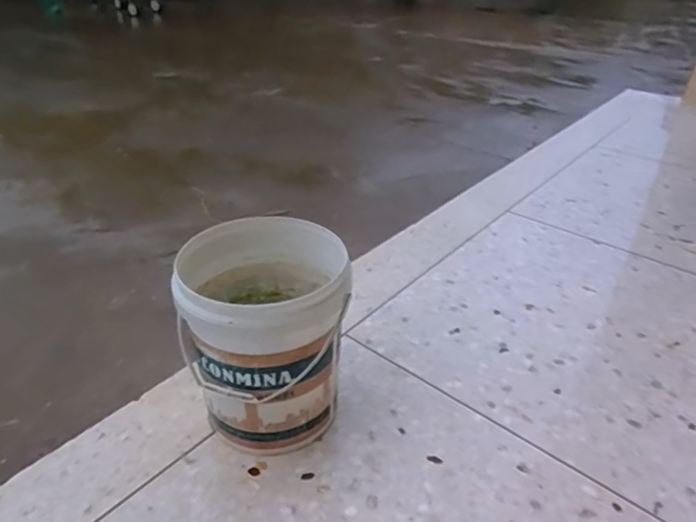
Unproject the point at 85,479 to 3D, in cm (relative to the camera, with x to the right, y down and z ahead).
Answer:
(-48.3, 40.3, 98.5)

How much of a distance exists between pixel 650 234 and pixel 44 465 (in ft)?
6.109

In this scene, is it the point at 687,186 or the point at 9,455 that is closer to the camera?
the point at 9,455

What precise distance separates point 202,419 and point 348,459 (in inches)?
12.52

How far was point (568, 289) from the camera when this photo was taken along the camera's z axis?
1509mm

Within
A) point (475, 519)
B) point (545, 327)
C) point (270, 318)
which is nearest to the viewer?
point (270, 318)

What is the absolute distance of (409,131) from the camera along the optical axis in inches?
102.27

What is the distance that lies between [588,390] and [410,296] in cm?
49.7

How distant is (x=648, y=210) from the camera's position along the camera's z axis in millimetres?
2029

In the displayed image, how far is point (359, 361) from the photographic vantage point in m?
1.249

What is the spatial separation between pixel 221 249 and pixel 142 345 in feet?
1.738

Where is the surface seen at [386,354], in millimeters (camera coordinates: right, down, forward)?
(92, 223, 1279)

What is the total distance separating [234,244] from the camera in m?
1.027

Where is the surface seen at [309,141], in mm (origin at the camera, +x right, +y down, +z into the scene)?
(-173, -537, 2407)

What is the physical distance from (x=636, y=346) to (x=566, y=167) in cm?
120.6

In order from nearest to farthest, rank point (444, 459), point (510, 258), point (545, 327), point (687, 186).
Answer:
point (444, 459) → point (545, 327) → point (510, 258) → point (687, 186)

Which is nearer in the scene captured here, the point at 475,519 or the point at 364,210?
the point at 475,519

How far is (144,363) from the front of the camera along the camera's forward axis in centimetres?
134.2

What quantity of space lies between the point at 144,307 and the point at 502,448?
1080 millimetres

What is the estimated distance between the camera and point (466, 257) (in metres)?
1.658

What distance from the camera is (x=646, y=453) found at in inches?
41.57

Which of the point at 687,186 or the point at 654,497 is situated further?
the point at 687,186

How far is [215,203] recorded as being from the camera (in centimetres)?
209.3
